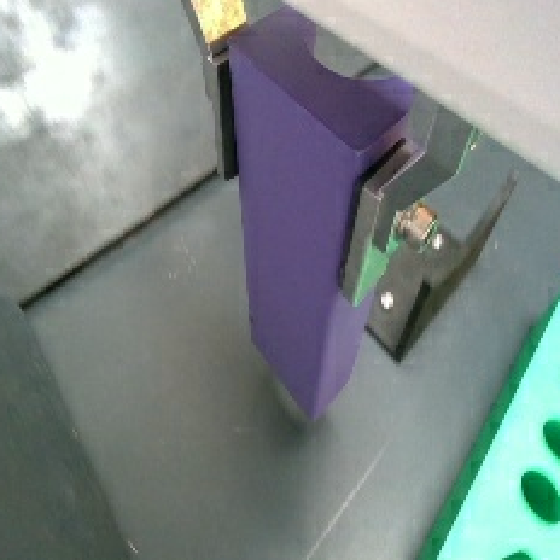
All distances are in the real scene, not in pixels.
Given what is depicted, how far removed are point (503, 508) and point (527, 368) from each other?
75mm

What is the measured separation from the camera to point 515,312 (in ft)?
1.06

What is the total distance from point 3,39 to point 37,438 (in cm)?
23.6

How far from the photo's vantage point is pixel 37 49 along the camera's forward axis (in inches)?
11.97

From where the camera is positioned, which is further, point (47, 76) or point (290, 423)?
point (47, 76)

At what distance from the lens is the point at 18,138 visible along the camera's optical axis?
0.29 meters

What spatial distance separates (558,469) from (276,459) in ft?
0.54

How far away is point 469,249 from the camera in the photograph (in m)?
0.28

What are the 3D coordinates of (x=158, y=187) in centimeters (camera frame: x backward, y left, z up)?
(-35.2, 11.4, 6.5)

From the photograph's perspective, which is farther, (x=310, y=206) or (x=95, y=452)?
(x=95, y=452)

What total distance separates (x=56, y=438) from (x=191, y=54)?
284 millimetres

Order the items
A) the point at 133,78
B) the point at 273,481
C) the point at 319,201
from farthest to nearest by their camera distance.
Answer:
the point at 133,78 > the point at 273,481 > the point at 319,201

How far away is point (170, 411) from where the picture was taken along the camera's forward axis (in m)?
0.27

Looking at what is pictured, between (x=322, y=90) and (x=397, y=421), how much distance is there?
8.16 inches

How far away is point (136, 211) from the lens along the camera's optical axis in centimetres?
34.1

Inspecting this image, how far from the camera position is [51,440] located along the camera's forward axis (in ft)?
0.76

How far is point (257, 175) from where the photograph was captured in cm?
15.5

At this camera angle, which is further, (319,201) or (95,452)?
(95,452)

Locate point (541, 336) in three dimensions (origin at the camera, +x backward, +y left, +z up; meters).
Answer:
(-0.254, -0.175, -0.028)

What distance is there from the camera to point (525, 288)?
337mm

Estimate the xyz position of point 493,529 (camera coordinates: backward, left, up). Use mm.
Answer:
(-193, -110, -96)

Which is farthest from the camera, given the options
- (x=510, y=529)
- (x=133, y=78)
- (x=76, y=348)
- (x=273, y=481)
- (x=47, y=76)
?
(x=133, y=78)

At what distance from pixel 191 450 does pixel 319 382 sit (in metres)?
0.11
